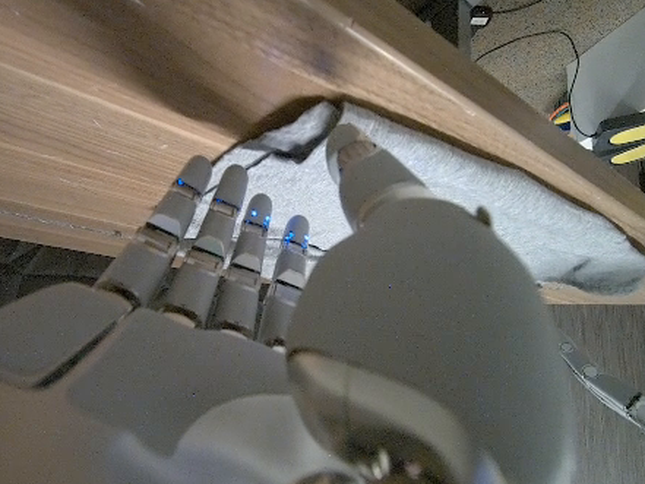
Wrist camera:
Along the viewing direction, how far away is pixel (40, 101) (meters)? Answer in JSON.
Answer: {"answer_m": 0.161}
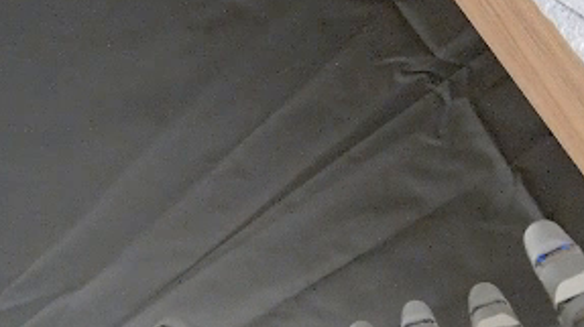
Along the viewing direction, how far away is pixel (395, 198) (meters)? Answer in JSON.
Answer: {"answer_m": 0.512}
